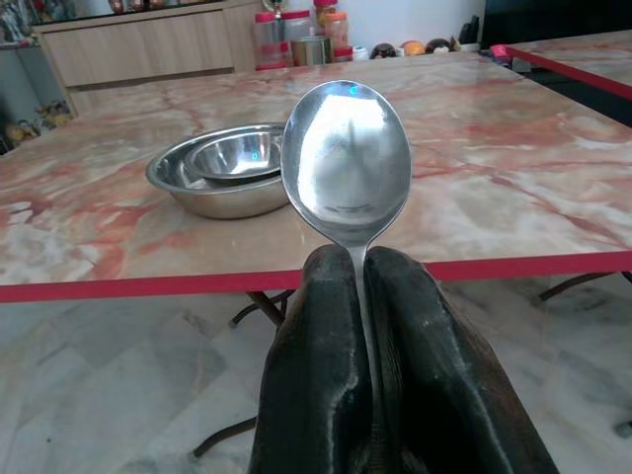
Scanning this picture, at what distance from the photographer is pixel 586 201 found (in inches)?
12.98

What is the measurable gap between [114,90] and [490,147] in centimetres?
117.2

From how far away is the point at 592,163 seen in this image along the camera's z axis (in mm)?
390

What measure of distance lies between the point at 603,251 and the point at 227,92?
2.473 feet

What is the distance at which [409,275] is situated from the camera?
0.078m

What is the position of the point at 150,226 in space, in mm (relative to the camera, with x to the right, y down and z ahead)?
(-151, -5, 368)

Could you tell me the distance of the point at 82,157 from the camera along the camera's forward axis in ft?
1.897

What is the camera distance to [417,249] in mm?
295

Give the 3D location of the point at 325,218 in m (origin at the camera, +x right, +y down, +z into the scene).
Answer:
(0.003, -0.004, 0.122)

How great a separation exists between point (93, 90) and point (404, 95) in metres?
1.018

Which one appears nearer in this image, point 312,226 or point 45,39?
point 312,226

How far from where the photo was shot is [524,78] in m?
0.712

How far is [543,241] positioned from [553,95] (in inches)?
16.74

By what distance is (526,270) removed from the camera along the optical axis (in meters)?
0.277

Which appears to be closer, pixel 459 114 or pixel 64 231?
pixel 64 231

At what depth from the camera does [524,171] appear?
389 millimetres

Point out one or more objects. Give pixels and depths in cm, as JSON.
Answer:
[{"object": "steel spoon", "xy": [346, 162], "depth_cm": 12.7}]

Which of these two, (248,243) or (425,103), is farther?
(425,103)
